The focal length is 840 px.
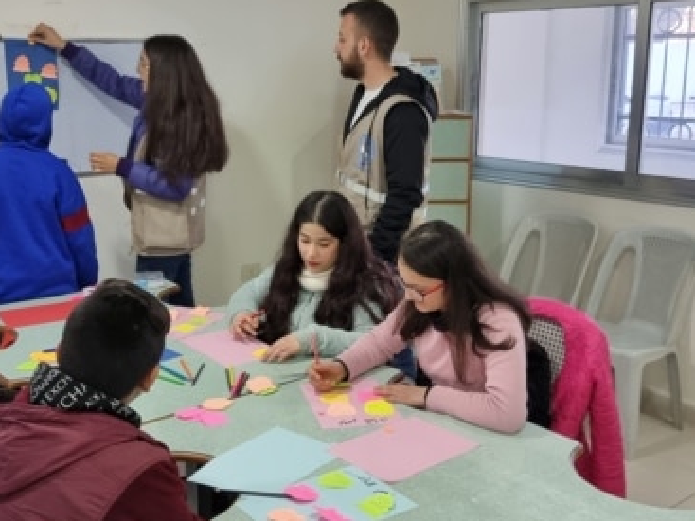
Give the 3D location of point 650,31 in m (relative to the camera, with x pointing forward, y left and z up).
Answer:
(3.81, -1.34, 1.02)

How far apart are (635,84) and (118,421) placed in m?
3.21

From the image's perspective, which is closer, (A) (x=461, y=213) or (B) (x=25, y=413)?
(B) (x=25, y=413)

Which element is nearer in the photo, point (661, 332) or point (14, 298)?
point (14, 298)

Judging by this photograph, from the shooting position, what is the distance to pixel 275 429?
1897 mm

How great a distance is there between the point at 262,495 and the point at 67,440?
434 mm

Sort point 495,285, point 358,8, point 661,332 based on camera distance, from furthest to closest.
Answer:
point 661,332, point 358,8, point 495,285

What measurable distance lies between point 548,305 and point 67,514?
1.43 metres

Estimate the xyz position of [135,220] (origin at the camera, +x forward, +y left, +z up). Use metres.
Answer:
(3.36, 0.86, 0.16)

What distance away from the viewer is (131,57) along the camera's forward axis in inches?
151

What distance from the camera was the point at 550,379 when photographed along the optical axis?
2164 mm

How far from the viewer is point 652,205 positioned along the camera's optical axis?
150 inches

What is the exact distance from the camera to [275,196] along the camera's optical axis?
4.52 meters

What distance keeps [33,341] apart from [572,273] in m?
2.60

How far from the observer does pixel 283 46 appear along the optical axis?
4.36 metres

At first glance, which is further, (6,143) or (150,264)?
(150,264)

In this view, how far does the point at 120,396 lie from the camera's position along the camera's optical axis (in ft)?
4.74

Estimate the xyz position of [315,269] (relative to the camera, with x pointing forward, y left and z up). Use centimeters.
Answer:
(254, 10, -3)

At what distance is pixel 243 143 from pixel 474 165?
130cm

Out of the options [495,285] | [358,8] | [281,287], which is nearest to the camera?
[495,285]

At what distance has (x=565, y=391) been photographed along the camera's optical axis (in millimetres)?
2173

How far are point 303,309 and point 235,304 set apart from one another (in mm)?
272

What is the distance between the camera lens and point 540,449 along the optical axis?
1.81m
